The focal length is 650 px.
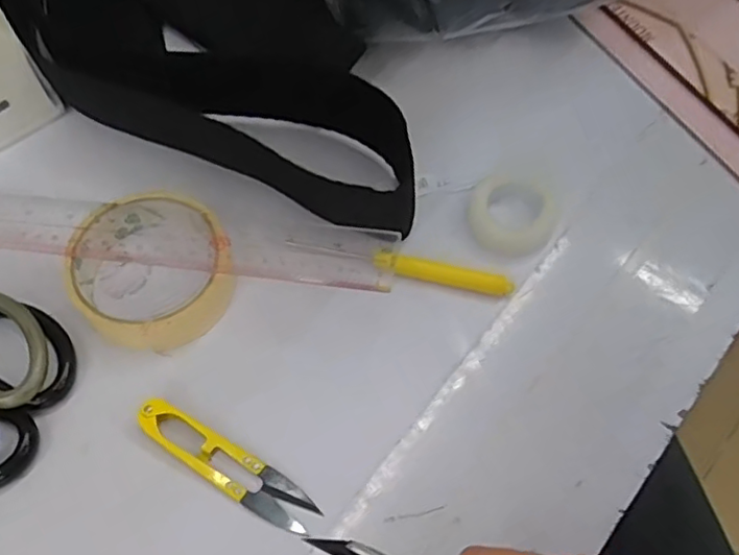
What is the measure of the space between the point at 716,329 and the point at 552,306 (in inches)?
3.47

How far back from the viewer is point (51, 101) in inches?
16.48

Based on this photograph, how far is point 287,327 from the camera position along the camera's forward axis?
346 millimetres

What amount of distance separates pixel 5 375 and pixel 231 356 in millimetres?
121

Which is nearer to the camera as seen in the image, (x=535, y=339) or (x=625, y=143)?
(x=535, y=339)

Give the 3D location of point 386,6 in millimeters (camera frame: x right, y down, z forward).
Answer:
(8, -150, 389)

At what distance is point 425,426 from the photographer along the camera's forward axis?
324mm

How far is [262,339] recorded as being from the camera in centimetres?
34.2

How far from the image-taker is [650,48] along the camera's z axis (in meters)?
0.452

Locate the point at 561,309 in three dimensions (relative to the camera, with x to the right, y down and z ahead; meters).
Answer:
(0.104, 0.019, 0.361)

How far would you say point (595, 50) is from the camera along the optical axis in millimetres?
456

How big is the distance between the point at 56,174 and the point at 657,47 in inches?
15.42

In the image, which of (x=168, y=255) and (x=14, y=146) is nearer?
(x=168, y=255)

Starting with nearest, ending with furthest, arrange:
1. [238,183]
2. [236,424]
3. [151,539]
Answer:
1. [151,539]
2. [236,424]
3. [238,183]

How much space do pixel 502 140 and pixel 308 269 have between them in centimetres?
16.5

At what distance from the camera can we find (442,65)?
0.450m

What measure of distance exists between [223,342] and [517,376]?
0.156m

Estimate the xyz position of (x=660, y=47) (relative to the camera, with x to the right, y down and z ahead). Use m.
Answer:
(0.185, -0.145, 0.451)

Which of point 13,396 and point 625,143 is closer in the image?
point 13,396

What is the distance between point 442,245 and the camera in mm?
390

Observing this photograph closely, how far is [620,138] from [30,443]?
0.386 m

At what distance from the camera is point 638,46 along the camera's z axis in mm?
455

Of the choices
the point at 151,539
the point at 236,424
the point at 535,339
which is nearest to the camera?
the point at 151,539
